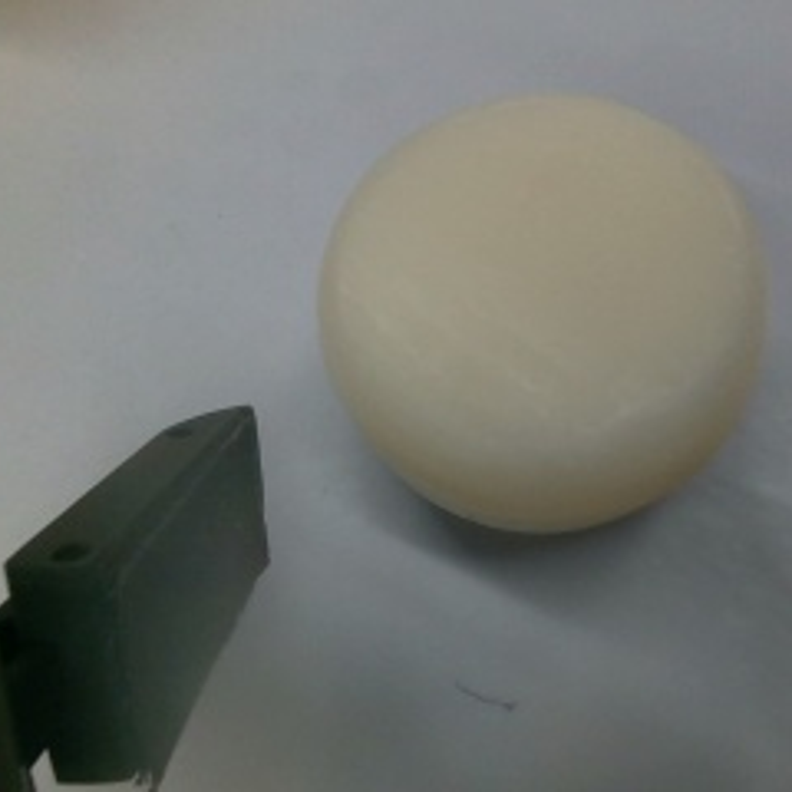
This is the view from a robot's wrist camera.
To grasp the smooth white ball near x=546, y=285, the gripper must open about 6 cm.
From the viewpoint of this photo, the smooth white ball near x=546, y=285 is 10 cm away.
